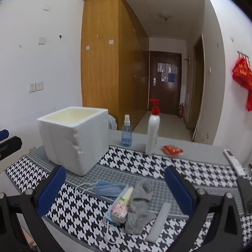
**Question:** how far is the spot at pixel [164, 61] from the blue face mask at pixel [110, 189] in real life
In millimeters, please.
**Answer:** 3898 mm

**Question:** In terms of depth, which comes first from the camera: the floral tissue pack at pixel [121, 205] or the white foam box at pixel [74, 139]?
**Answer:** the floral tissue pack

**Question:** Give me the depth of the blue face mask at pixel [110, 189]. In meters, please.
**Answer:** 0.247 m

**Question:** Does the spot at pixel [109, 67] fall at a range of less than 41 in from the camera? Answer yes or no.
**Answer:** no

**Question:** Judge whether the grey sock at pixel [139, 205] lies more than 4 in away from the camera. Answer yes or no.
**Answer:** yes

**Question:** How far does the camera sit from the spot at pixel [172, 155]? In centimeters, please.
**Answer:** 40.9 cm

